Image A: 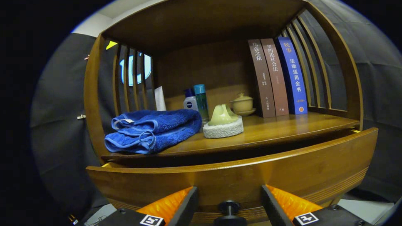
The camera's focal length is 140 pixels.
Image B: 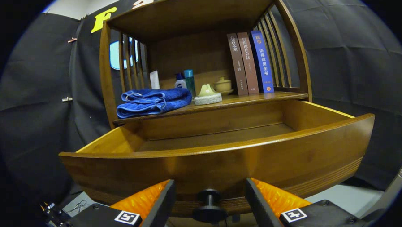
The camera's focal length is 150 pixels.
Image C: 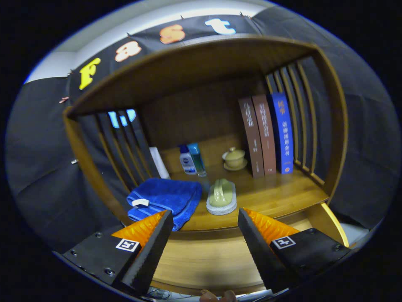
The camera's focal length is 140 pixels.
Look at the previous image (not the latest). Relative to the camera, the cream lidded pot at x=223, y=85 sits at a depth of 55.9 centimeters.
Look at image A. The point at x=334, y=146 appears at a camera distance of 9.2 centimeters.
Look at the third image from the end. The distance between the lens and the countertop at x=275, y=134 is 17.7 centimeters.
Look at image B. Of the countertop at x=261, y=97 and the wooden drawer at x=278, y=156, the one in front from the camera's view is the wooden drawer.
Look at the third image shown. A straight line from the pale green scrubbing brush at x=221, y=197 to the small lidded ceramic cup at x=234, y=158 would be 19.2 centimeters long.
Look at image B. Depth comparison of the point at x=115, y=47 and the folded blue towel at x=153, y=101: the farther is the point at x=115, y=47.
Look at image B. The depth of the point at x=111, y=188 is 14.8 centimeters.
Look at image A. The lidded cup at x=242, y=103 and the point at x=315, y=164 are 32.2 centimeters apart.
